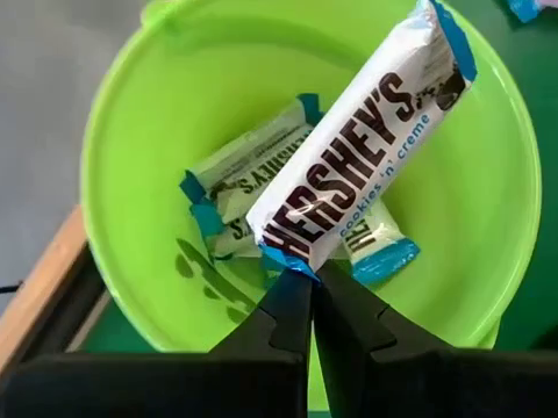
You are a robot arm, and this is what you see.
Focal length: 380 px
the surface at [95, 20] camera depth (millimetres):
1140
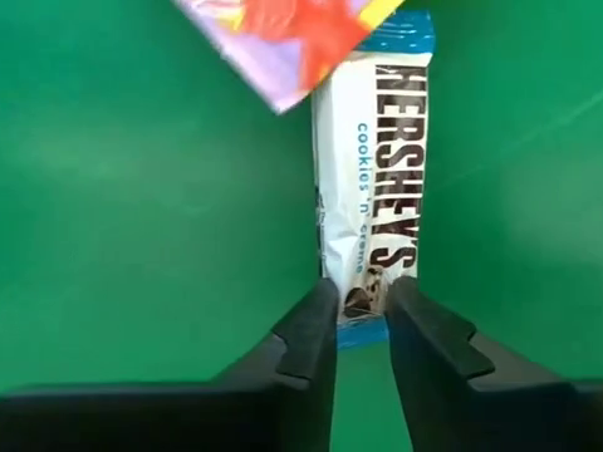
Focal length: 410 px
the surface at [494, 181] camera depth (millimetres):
106
